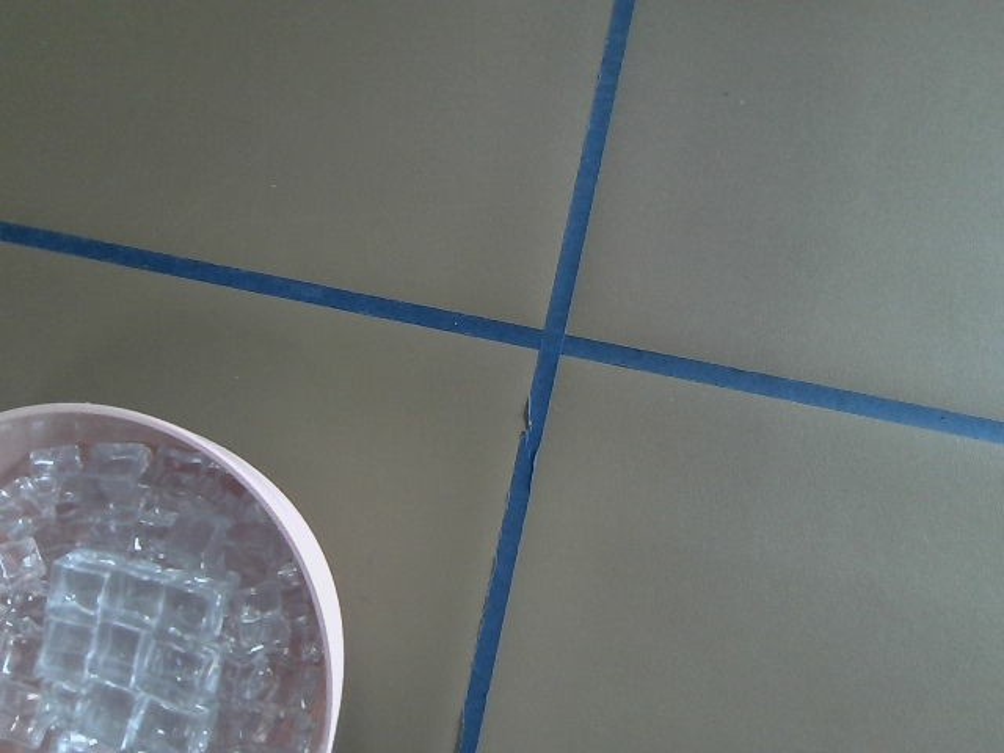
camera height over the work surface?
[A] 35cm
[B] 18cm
[A]
